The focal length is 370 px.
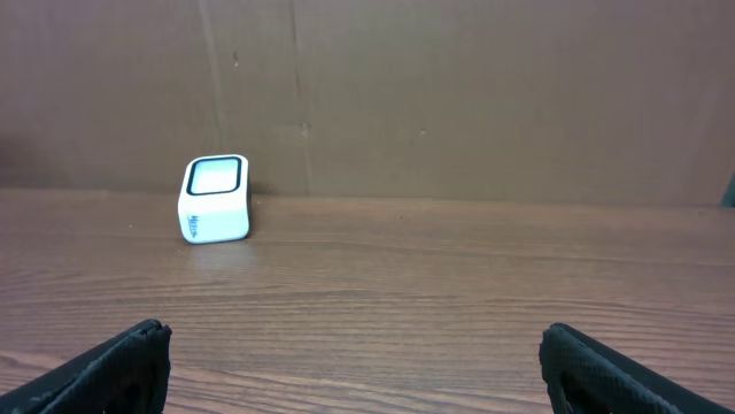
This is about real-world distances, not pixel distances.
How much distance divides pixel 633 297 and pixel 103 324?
0.546 m

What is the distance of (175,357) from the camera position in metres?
0.331

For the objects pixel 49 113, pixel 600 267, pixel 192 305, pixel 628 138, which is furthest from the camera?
pixel 49 113

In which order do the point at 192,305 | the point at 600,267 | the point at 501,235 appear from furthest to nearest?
the point at 501,235 → the point at 600,267 → the point at 192,305

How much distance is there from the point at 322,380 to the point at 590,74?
1.720ft

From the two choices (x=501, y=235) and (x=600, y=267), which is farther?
(x=501, y=235)

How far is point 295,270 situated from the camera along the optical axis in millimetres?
450

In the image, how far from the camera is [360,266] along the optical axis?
45.4 cm

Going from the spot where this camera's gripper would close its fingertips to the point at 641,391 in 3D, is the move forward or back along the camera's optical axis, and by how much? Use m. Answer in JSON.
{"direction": "back", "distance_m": 0.030}

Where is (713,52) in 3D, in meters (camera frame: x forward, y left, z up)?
(0.484, -0.458, 0.200)

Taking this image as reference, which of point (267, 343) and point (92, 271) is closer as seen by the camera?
point (267, 343)

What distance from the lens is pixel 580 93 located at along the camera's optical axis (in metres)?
0.529

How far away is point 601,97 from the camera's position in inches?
20.76

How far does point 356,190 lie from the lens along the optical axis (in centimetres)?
64.5

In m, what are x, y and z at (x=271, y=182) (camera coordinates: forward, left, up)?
(0.662, 0.164, 0.041)

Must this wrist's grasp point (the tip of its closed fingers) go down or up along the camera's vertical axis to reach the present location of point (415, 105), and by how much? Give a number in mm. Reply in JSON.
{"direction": "up", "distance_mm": 188}

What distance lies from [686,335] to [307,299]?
1.190ft

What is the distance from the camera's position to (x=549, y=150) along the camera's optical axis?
0.570m

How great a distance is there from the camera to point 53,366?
1.067 ft

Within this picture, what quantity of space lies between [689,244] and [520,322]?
30.4cm

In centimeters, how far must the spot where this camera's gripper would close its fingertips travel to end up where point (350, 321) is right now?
28.5

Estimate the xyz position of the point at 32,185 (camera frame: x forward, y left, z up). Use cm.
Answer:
(74.8, 67.3, 4.0)

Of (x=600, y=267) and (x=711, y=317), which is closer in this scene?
(x=711, y=317)

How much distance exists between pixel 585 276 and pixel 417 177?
286 mm

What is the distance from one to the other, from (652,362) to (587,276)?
12.3cm

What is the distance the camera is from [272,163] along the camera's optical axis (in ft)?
2.119

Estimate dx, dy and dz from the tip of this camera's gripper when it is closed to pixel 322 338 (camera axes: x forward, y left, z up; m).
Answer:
(0.252, 0.039, -0.089)
